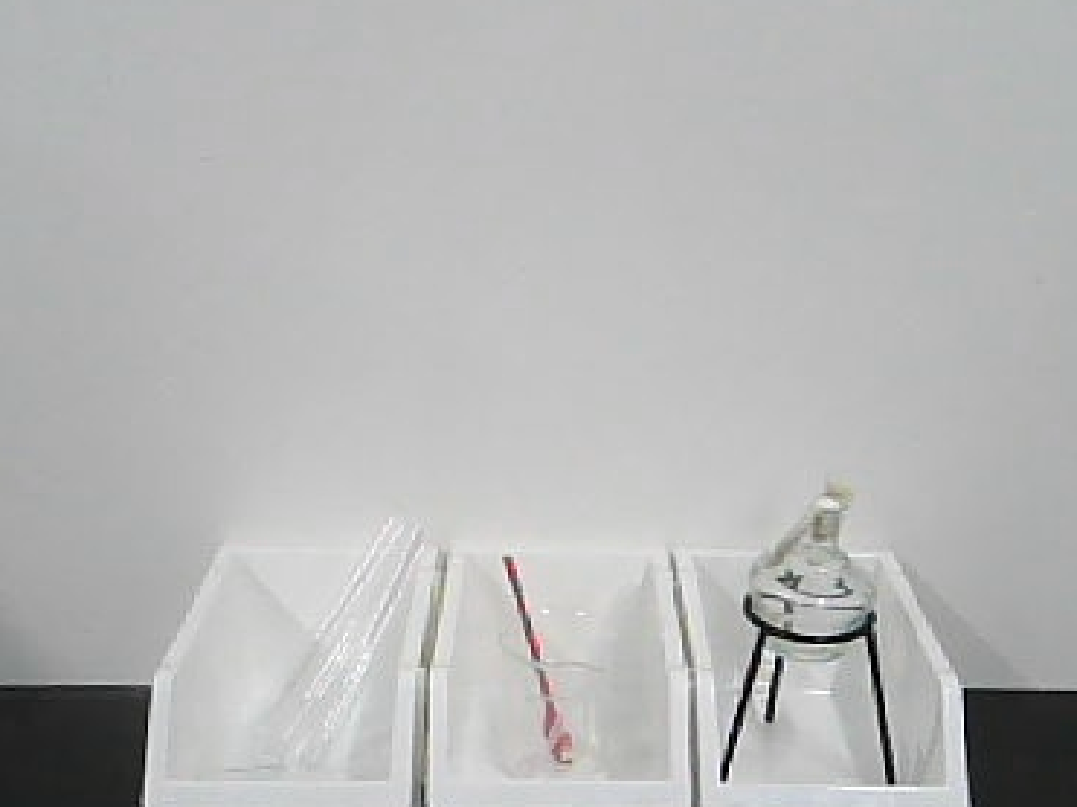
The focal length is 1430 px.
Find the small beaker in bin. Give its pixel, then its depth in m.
(526, 747), 0.971 m
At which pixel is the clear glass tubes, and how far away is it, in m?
(349, 654), 0.995 m
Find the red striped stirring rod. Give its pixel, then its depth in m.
(561, 741), 0.963 m
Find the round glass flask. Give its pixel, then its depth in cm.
(811, 599), 91.5 cm
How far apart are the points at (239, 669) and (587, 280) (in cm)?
37.0
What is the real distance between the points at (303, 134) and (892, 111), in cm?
36.9
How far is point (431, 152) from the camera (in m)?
0.90
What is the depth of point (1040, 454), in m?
0.98
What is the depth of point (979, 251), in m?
0.93
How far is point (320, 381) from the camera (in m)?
0.96
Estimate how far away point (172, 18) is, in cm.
87.2
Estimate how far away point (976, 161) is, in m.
0.90
